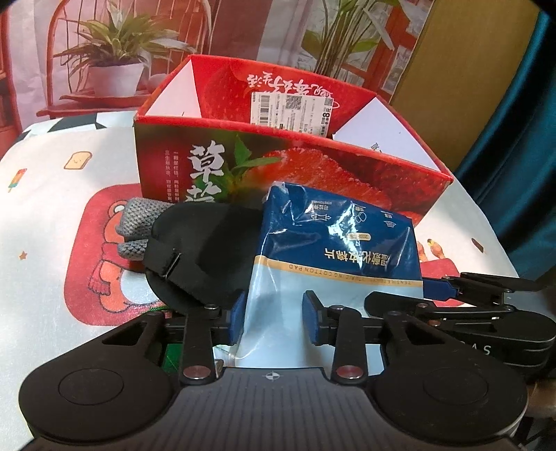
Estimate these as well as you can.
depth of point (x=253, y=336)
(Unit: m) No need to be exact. 0.14 metres
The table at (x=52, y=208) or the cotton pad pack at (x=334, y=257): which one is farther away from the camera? The table
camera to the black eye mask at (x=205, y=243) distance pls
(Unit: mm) 190 millimetres
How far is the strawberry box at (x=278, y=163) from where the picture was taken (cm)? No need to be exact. 20 centimetres
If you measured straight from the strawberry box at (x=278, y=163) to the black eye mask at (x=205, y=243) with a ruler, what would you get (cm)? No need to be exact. 8 centimetres
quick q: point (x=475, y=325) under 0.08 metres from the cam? No
